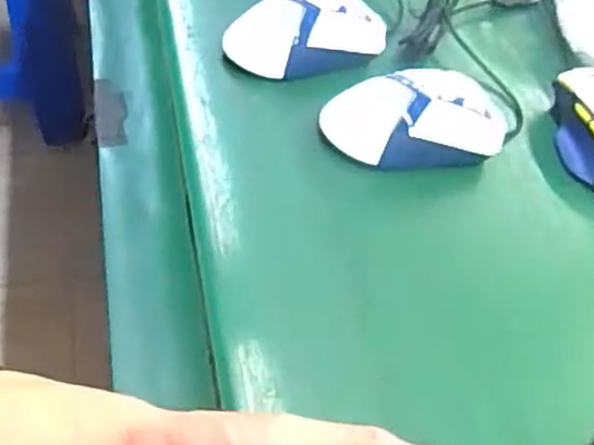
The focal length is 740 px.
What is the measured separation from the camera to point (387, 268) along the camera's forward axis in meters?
0.49

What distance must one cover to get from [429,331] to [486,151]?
13.4 centimetres

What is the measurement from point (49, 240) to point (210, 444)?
138.0 cm

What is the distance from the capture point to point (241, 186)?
1.685ft

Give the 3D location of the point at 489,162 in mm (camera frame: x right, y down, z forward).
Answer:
(134, -43, 536)

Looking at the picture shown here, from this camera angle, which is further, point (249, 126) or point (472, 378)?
point (249, 126)

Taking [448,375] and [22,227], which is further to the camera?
[22,227]

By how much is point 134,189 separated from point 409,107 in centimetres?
19.0

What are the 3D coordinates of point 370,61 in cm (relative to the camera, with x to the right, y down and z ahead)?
(5.5, -12.6, 57.7)

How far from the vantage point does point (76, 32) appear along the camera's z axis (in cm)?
188.3

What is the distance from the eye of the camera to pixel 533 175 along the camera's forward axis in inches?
21.44

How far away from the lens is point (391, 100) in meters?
0.50

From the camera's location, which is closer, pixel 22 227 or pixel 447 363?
pixel 447 363

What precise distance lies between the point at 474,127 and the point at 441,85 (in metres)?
0.04

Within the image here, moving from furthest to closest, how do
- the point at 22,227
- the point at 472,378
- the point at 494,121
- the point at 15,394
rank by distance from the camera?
the point at 22,227 → the point at 494,121 → the point at 472,378 → the point at 15,394

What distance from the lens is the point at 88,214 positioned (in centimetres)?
160.3

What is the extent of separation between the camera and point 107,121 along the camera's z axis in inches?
19.40

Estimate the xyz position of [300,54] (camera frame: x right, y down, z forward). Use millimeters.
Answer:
(1, -125, 546)

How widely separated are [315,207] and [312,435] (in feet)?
0.76

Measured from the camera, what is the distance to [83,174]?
160.0 cm

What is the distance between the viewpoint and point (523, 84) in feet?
2.03

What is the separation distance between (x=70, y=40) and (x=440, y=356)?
1674 mm

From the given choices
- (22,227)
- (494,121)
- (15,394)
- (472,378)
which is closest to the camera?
(15,394)
